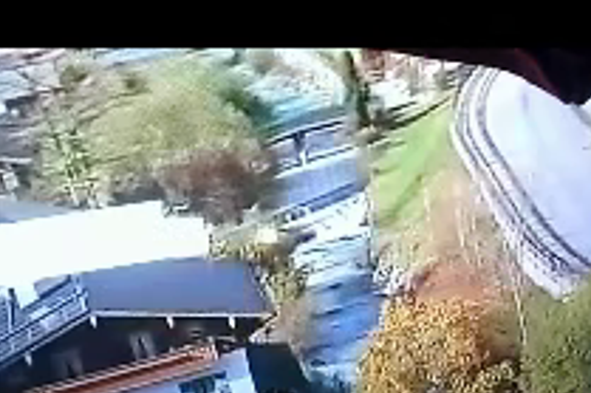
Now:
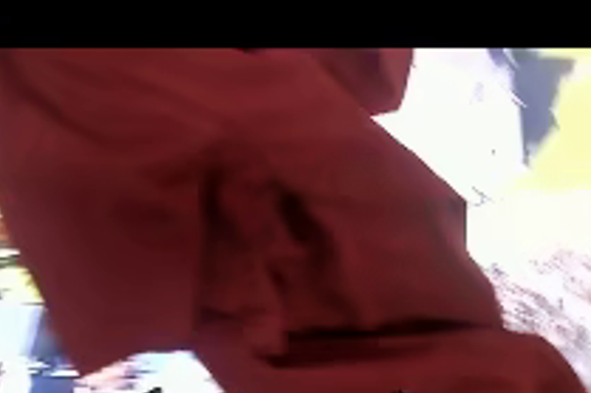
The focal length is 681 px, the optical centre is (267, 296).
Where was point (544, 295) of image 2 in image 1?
out of view
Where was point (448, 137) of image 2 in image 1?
out of view
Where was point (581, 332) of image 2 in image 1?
out of view
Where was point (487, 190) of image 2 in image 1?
out of view
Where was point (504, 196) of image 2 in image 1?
out of view
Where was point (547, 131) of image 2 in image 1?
out of view
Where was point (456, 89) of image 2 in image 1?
out of view
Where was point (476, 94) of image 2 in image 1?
out of view
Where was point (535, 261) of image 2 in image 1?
out of view
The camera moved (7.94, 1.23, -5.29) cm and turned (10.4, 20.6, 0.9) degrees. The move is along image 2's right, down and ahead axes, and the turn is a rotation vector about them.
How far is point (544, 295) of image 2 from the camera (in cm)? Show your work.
Match in image 1: out of view, so can't triangulate
Estimated depth ≈ 53.5 cm
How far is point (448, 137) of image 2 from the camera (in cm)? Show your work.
Match in image 1: out of view, so can't triangulate
Estimated depth ≈ 48.0 cm
